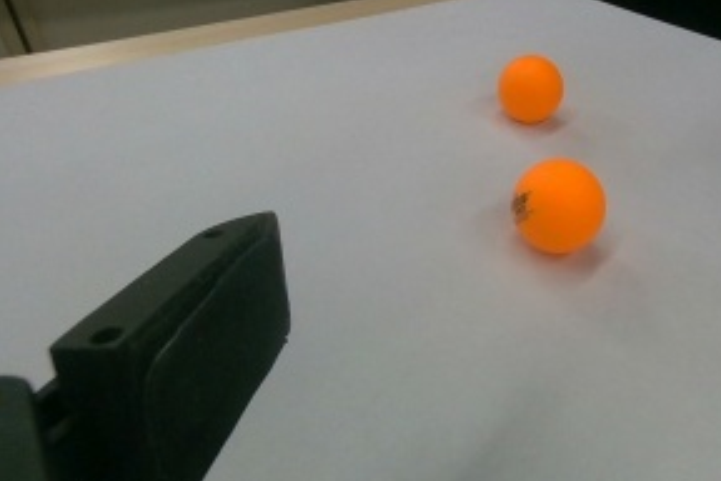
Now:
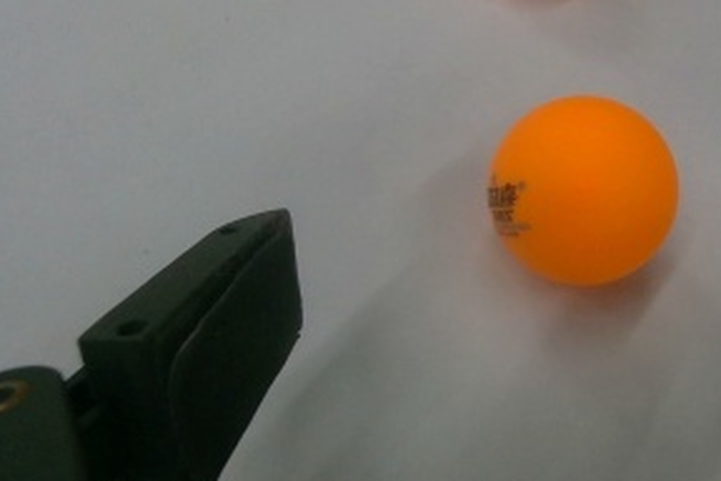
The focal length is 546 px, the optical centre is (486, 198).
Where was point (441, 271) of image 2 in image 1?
[485, 252]
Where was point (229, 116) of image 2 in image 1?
[360, 181]
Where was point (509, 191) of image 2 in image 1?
[523, 197]
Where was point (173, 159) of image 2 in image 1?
[333, 198]
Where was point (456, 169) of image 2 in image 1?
[490, 209]
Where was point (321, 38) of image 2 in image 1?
[407, 147]
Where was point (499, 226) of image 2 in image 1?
[517, 218]
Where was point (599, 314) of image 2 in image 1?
[571, 274]
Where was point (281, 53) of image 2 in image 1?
[385, 153]
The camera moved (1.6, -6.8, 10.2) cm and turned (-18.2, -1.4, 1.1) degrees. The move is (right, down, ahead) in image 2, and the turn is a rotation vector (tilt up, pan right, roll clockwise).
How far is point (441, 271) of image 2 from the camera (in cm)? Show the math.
Match in image 1: (485, 252)
Lens distortion: small
With the camera's turn undone = (485, 252) rotated by (18.2, 1.4, -1.1) degrees = (498, 76)
Disparity in y = 76 - 271 = -195 px
Pixels from centre = 76 - 198 = -122 px
Depth = (focal length * move down - pixels from centre * move ahead) / disparity = (546 * (-6.8) - (-122) * 10.2) / (-195) = (-3712.8 - (-1244.4)) / (-195) = -2468.4 / (-195) = 12.7 cm
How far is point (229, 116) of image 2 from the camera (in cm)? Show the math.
Match in image 1: (360, 181)
Lens distortion: small
With the camera's turn undone = (360, 181) rotated by (18.2, 1.4, -1.1) degrees = (365, 3)
Disparity in x = 365 - 229 = 136 px
Pixels from centre = 365 - 486 = -121 px
Depth = (focal length * move right - pixels from centre * move ahead) / disparity = (546 * 1.6 - (-121) * 10.2) / 136 = (873.6 - (-1234.2)) / 136 = 2107.8 / 136 = 15.5 cm
